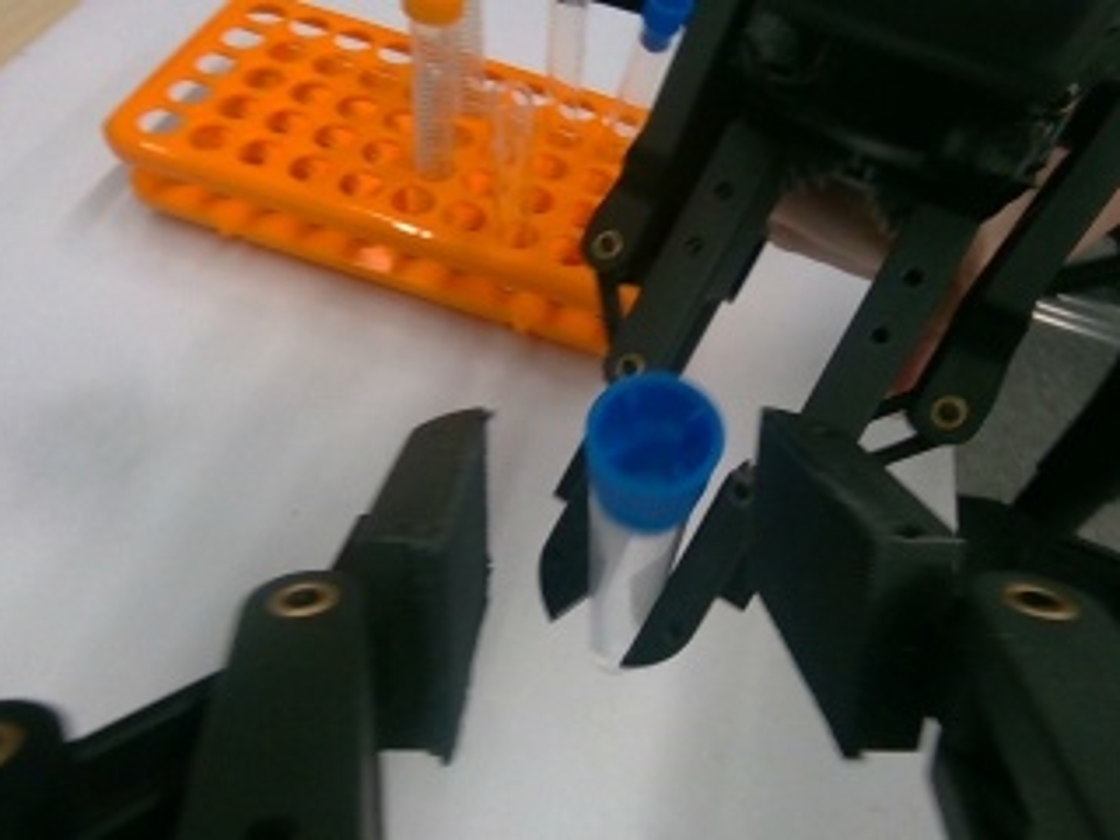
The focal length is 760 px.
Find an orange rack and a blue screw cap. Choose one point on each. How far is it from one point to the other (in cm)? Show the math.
Orange rack: pixel (260, 131), depth: about 31.6 cm
Blue screw cap: pixel (652, 428), depth: about 9.7 cm
Gap in the image plane: about 18.2 cm
Depth gap = 31.6 - 9.7 = 21.9 cm
Total distance = sqrt(gap in the image plane^2 + depth gap^2) = sqrt(18.2^2 + 21.9^2) = 28.5 cm
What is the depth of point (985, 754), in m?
0.062
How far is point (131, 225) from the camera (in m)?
0.341
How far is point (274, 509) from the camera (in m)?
0.281
